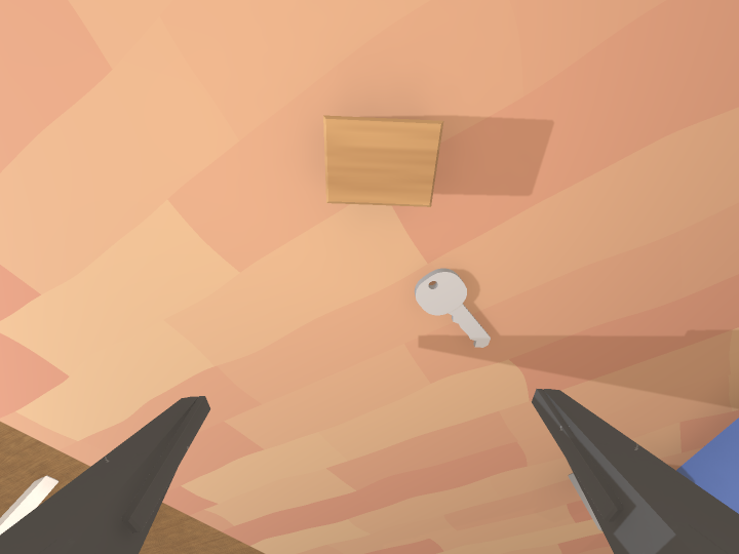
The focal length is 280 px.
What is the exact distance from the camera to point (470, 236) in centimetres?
10.9

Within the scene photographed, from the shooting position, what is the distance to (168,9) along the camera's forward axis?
0.076m

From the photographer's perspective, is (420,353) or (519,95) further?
(420,353)

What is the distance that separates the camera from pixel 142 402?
0.155 meters

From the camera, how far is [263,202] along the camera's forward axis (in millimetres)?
102

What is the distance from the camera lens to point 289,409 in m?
0.159

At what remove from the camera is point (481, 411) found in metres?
0.161

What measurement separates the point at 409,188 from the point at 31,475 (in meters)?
2.288

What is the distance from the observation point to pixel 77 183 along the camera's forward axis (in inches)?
3.86

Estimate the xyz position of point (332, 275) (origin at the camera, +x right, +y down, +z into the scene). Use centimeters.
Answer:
(-1.6, -0.1, 11.7)

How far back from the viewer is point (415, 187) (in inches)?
3.17

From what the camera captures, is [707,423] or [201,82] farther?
[707,423]

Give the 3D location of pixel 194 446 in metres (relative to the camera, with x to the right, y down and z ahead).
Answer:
(-0.112, 0.109, 0.176)

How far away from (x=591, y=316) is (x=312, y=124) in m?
0.145

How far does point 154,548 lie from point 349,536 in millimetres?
2530

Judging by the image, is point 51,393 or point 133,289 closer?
point 133,289

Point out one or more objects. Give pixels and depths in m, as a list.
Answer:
- block (381, 160): 0.077 m
- key (450, 302): 0.120 m

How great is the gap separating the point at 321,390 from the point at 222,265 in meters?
0.084
